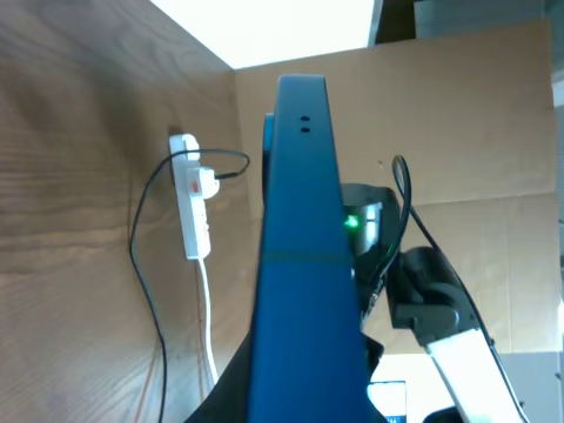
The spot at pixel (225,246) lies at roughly 83 centimetres from the camera.
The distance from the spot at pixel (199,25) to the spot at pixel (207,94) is 14 centimetres.
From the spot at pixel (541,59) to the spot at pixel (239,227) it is 79 centimetres.
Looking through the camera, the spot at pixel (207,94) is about 82 centimetres away.
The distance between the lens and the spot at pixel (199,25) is 72 centimetres.
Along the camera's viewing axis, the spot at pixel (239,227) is 94 centimetres out.
